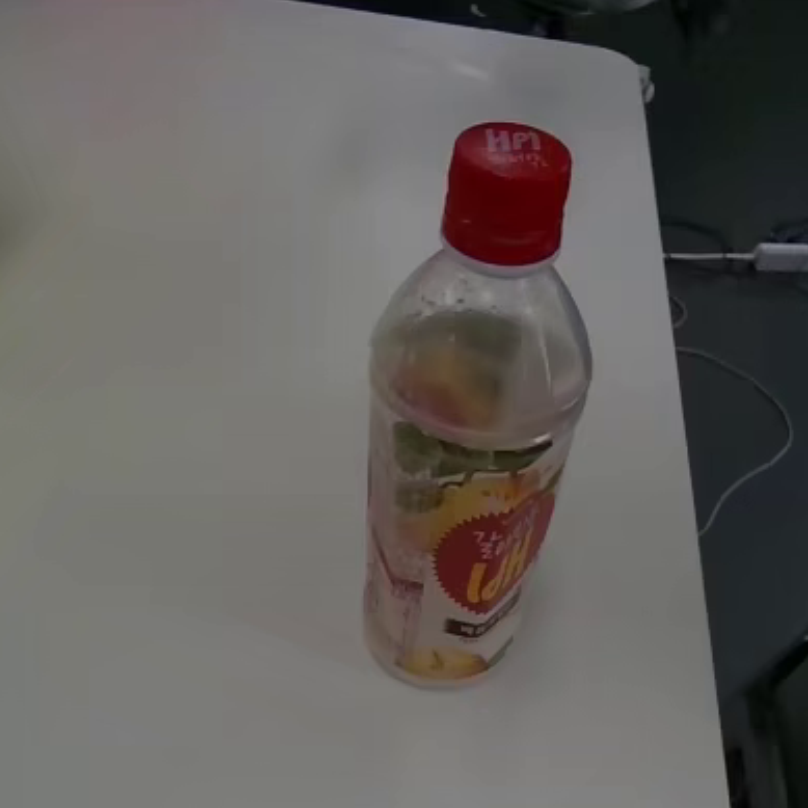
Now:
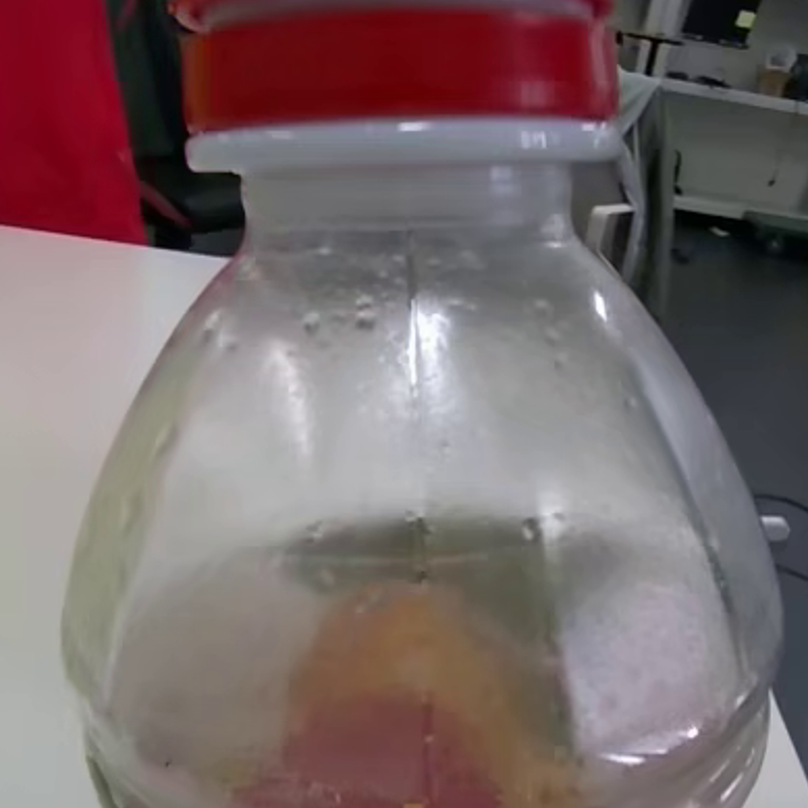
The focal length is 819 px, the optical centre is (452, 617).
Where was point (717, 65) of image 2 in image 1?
out of view
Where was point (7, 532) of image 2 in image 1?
[157, 282]
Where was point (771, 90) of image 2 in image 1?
out of view
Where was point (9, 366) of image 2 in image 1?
[119, 133]
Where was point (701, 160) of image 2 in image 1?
out of view
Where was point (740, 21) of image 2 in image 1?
out of view
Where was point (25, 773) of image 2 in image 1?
[208, 438]
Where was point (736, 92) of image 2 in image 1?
out of view
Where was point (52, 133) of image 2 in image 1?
out of view
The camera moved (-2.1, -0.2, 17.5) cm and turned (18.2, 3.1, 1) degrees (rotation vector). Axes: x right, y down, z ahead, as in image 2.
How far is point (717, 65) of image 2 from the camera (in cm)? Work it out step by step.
In image 1: out of view, so can't triangulate
Estimated depth ≈ 399.8 cm
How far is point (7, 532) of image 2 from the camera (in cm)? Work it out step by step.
In image 1: (157, 282)
Lens distortion: small
Corrected for the turn = (157, 282) rotated by (-18.2, -3.1, -1) degrees = (126, 561)
Shift in x = 126 - 7 = 119 px
Pixels from centre = 126 - 452 = -326 px
Depth = (focal length × move right - pixels from centre × move ahead) / shift = (819 × (-2.1) - (-326) × 17.5) / 119 = (-1719.9 - (-5705)) / 119 = 3985.1 / 119 = 33.5 cm
